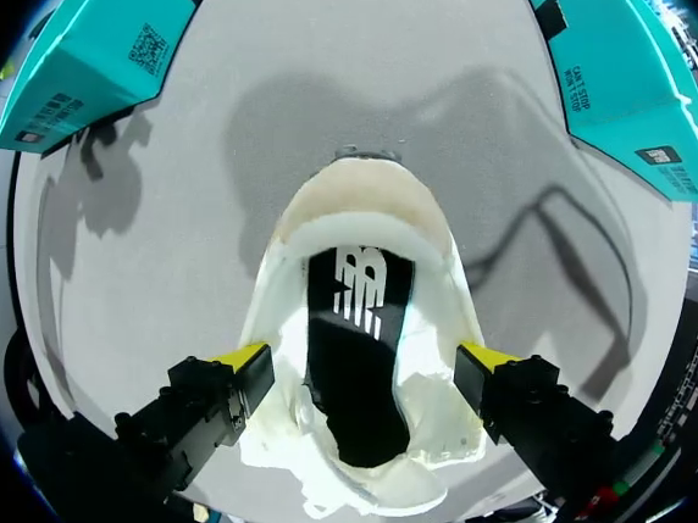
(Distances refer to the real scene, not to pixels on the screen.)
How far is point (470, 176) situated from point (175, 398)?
0.21m

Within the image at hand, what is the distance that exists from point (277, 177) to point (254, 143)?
3.4cm

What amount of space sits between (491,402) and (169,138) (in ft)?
0.91

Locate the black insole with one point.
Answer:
[359, 365]

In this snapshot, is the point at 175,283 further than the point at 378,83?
Yes

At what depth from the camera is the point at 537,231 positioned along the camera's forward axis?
0.581 ft

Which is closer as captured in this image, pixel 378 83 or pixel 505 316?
pixel 378 83

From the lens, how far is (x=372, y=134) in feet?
0.55

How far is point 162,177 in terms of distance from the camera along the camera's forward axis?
0.568 ft

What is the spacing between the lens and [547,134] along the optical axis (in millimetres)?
163

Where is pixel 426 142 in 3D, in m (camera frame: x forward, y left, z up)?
(0.169, -0.056, 0.087)

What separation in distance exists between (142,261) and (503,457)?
0.47 meters

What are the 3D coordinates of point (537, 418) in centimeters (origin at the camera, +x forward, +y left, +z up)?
(4.5, -4.8, -4.2)

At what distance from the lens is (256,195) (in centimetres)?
17.6

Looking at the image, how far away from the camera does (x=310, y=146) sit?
171 millimetres

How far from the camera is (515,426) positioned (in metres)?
0.05

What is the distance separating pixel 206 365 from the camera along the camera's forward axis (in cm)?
7.5
